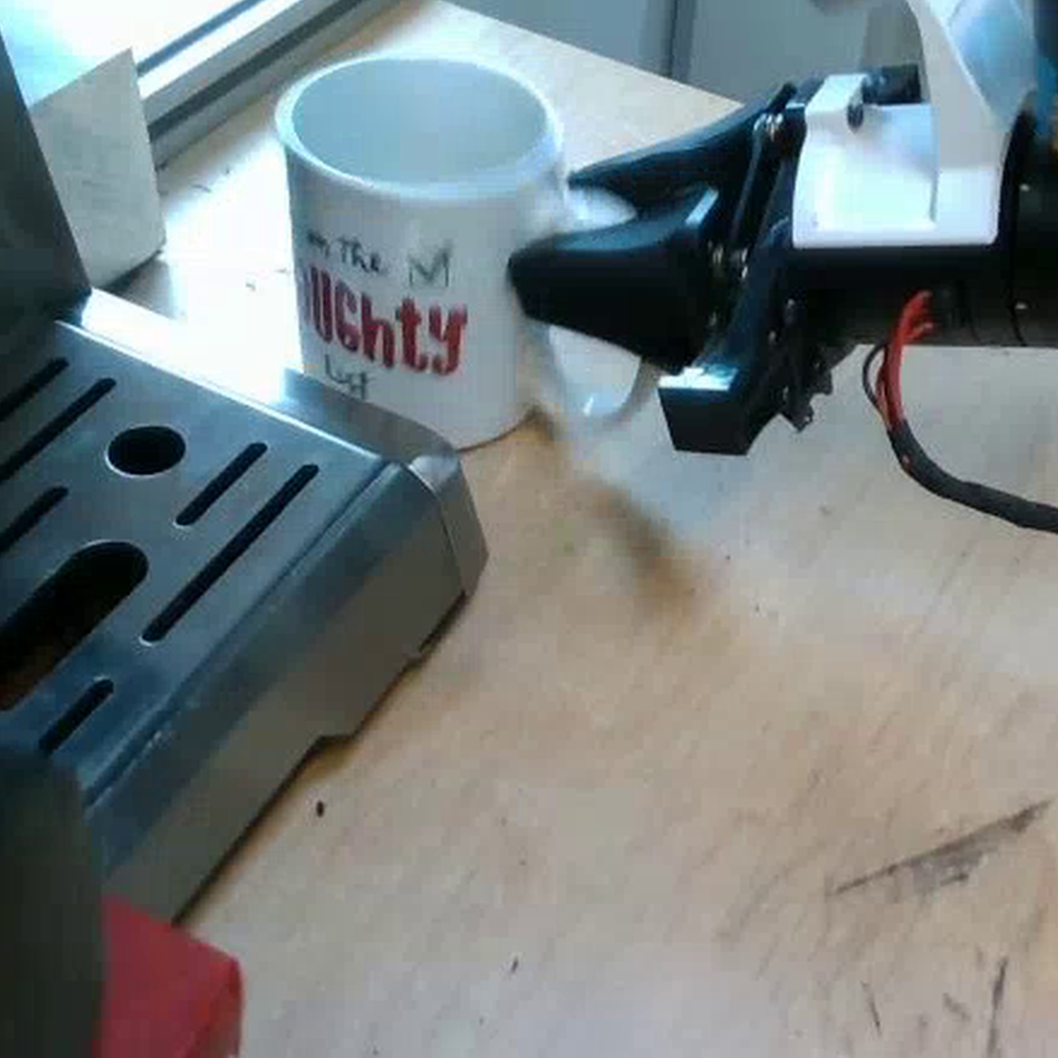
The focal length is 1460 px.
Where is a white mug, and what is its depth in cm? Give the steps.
Location: (425, 160)
Opposite edges: (432, 59), (490, 438)
Size in the image = √((490 - 432)² + (438 - 59)²) = 383 px
Real size ≈ 11.8 cm
Distance from the camera = focal length × real size / size in the image = 1460 × 11.8 / 383 = 45.0 cm
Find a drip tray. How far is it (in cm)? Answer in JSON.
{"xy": [140, 574], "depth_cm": 35.2}
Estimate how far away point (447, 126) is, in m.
0.46
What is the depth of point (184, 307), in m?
0.51
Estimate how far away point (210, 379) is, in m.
0.40
